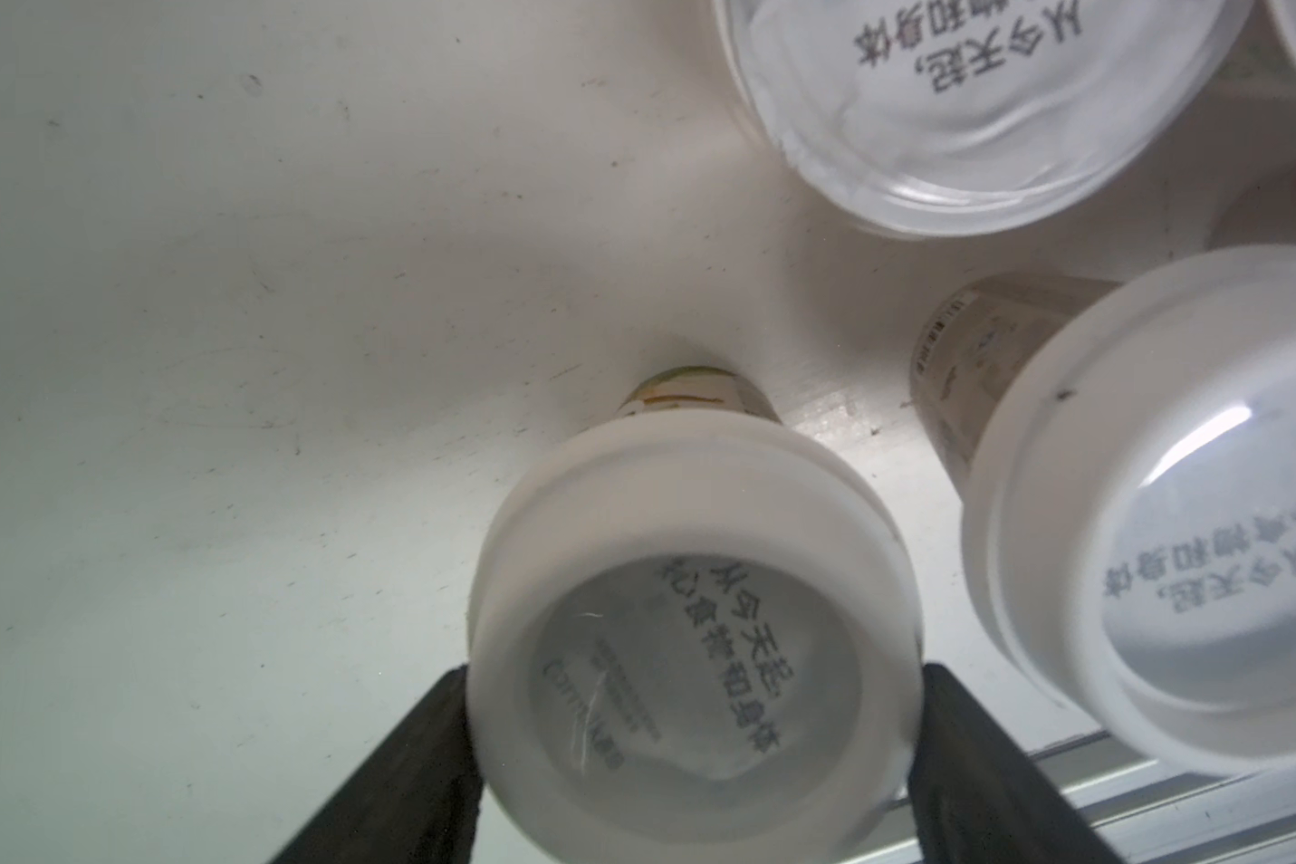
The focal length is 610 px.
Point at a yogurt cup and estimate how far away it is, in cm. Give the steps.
Location: (1257, 486)
Endpoints: (1213, 252), (1273, 766)
Span in pixels = sqrt((1273 - 1213)^2 + (766 - 252)^2) = 517 px
Physical span: about 6.8 cm
Distance from the camera = focal length * physical span / span in pixels = 610 * 6.8 / 517 = 8.0 cm
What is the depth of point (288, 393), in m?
0.153
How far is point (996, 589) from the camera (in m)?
0.090
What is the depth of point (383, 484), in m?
0.160
